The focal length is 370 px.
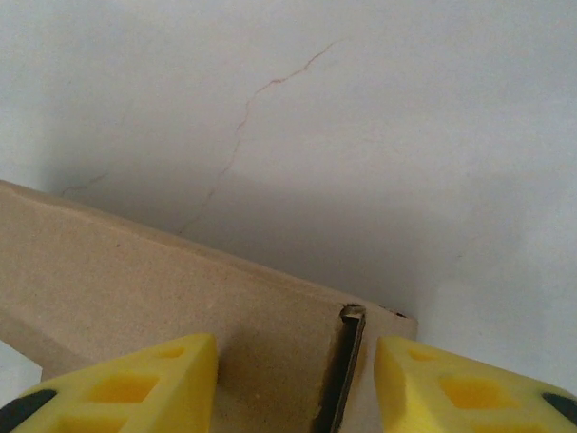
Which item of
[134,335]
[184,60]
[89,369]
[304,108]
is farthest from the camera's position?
[184,60]

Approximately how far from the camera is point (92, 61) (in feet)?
1.12

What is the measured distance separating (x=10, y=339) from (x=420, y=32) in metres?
0.25

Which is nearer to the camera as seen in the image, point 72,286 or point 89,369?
point 89,369

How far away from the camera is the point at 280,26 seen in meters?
0.25

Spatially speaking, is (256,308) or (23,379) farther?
(23,379)

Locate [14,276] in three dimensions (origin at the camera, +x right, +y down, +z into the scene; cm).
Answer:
(-10.5, 2.3, 14.2)

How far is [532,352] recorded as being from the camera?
7.78 inches

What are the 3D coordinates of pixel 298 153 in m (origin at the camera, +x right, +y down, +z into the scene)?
(0.006, -0.042, 0.254)

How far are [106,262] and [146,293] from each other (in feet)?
0.07

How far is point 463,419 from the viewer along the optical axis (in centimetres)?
5.6

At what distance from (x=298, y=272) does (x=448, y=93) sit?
145mm

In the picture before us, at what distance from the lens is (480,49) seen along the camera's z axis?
0.20 meters

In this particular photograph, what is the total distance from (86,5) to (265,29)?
20.0cm

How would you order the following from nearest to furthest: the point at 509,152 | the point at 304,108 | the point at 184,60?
the point at 509,152 < the point at 304,108 < the point at 184,60

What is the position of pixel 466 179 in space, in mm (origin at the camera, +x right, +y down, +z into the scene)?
(100, -21, 208)

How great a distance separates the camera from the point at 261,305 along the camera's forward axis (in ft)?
0.29

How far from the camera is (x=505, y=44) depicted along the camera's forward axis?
0.20 metres

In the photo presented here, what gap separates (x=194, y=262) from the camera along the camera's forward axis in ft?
0.32

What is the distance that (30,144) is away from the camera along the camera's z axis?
396 mm

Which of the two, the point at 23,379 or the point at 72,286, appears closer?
the point at 72,286

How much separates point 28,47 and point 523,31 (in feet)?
1.46

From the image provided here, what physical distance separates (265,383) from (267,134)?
0.20 m
